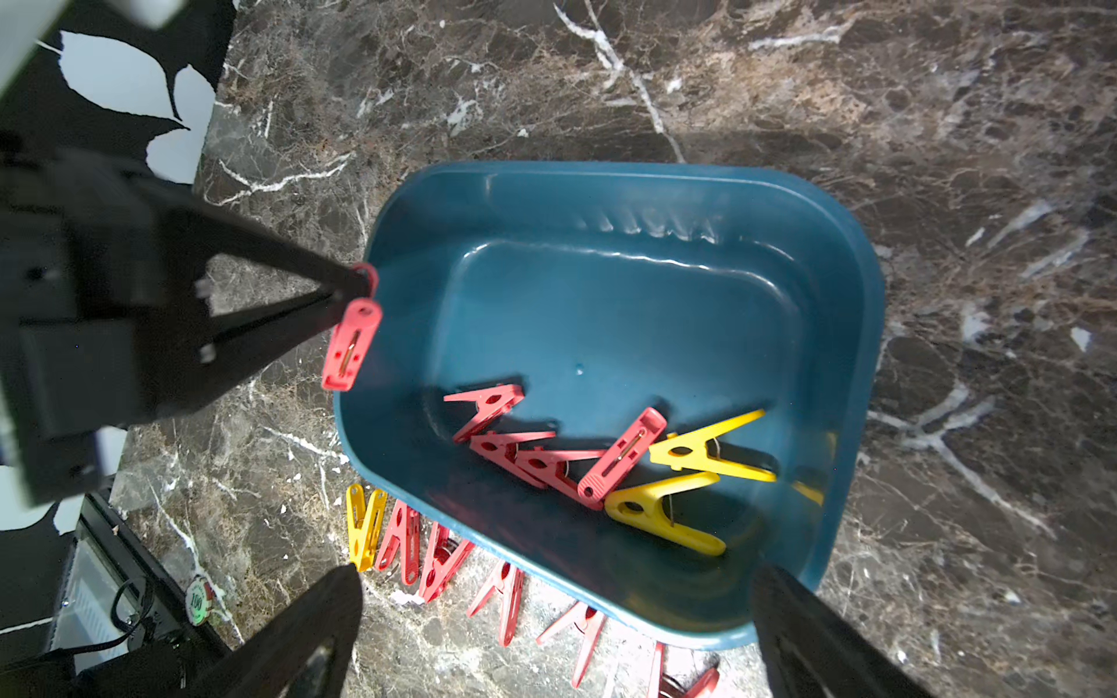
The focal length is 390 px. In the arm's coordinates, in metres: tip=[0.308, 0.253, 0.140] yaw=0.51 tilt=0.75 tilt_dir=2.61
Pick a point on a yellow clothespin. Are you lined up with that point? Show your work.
Yellow clothespin: at (634, 505)
Going straight down, the gripper lands at: (651, 505)
Error right in the picture ~ -0.010 m
Error up in the picture ~ -0.001 m
Picture right, in the arm's axes = (cos(yaw), sin(yaw)) = (cos(0.51), sin(0.51)) = (0.873, 0.488)
Picture up, in the arm's axes = (-sin(yaw), cos(yaw)) = (-0.488, 0.873)
Move = error right * picture right + error up * picture up = -0.010 * (0.873, 0.488) + (-0.001) * (-0.488, 0.873) = (-0.008, -0.006) m
Goal = tip + move = (0.308, 0.253) + (-0.008, -0.006) = (0.300, 0.247) m
Length of the move = sqrt((-0.008)**2 + (-0.006)**2) = 0.010 m
Lined up (within 0.02 m)? 0.010 < 0.02, so yes
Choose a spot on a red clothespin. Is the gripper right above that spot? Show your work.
Red clothespin: at (576, 616)
Going straight down, the gripper lands at: (651, 505)
Error right in the picture ~ -0.043 m
Error up in the picture ~ -0.058 m
Picture right, in the arm's axes = (cos(yaw), sin(yaw)) = (cos(0.51), sin(0.51)) = (0.873, 0.488)
Picture up, in the arm's axes = (-sin(yaw), cos(yaw)) = (-0.488, 0.873)
Move = error right * picture right + error up * picture up = -0.043 * (0.873, 0.488) + (-0.058) * (-0.488, 0.873) = (-0.009, -0.072) m
Goal = tip + move = (0.308, 0.253) + (-0.009, -0.072) = (0.299, 0.181) m
Length of the move = sqrt((-0.009)**2 + (-0.072)**2) = 0.073 m
Lined up (within 0.02 m)? 0.073 >= 0.02, so no
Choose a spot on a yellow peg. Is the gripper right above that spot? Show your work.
Yellow peg: at (362, 517)
Going straight down, the gripper lands at: (651, 505)
Error right in the picture ~ -0.218 m
Error up in the picture ~ -0.028 m
Picture right, in the arm's axes = (cos(yaw), sin(yaw)) = (cos(0.51), sin(0.51)) = (0.873, 0.488)
Picture up, in the arm's axes = (-sin(yaw), cos(yaw)) = (-0.488, 0.873)
Move = error right * picture right + error up * picture up = -0.218 * (0.873, 0.488) + (-0.028) * (-0.488, 0.873) = (-0.177, -0.131) m
Goal = tip + move = (0.308, 0.253) + (-0.177, -0.131) = (0.131, 0.122) m
Length of the move = sqrt((-0.177)**2 + (-0.131)**2) = 0.220 m
Lined up (within 0.02 m)? 0.220 >= 0.02, so no
